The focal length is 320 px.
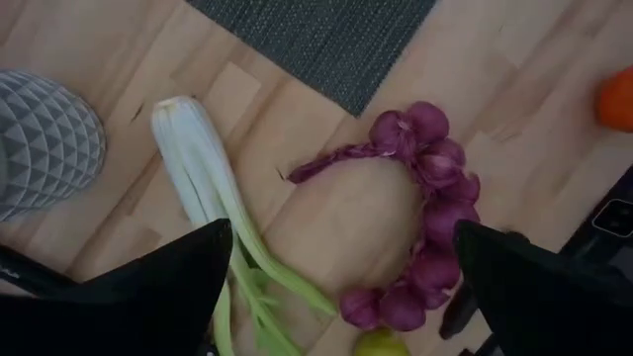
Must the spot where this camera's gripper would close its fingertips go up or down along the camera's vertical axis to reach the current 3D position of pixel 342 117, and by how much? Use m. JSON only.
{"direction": "up", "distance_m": 0.090}

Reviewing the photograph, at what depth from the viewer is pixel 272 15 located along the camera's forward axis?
330 mm

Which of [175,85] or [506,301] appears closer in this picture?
[506,301]

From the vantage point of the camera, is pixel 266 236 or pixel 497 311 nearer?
pixel 497 311

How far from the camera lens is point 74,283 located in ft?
1.187

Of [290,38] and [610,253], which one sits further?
[610,253]

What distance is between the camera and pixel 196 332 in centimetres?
8.3

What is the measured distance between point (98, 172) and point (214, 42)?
184mm

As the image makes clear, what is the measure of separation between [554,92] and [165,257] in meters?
0.450

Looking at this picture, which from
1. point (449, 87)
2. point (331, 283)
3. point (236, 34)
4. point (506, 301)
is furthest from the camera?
point (331, 283)

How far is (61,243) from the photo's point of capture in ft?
1.163

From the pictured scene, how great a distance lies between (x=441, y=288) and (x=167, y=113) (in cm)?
31.6

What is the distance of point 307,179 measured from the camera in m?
0.354

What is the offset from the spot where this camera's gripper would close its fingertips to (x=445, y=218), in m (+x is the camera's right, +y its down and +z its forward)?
(0.116, 0.018, 0.209)

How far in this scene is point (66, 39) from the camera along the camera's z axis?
0.316 meters

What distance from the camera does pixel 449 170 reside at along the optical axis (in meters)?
0.309

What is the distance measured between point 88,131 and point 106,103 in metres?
0.042

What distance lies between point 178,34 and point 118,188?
178 mm

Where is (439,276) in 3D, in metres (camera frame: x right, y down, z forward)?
(0.122, 0.096, 0.321)

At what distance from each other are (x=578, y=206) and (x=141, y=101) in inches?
21.08

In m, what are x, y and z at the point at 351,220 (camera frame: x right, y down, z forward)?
(0.039, 0.046, 0.381)

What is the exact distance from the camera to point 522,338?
0.254 feet

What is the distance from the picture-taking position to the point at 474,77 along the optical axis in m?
0.362

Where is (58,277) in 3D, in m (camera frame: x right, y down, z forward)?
(-0.293, 0.109, 0.357)

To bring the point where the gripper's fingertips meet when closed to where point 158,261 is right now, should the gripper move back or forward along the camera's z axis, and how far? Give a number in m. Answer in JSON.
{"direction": "back", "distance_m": 0.037}

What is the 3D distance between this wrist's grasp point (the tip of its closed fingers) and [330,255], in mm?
287

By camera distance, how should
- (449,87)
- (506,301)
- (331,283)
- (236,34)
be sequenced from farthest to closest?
(331,283) → (449,87) → (236,34) → (506,301)
